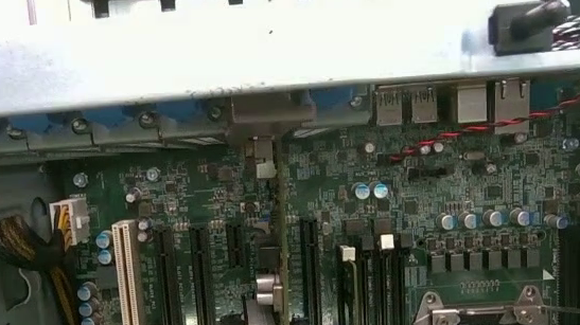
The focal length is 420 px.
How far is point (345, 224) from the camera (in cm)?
23.1
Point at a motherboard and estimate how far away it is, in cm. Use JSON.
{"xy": [411, 247], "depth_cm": 21.5}
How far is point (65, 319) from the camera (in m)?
0.234
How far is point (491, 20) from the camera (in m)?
0.079
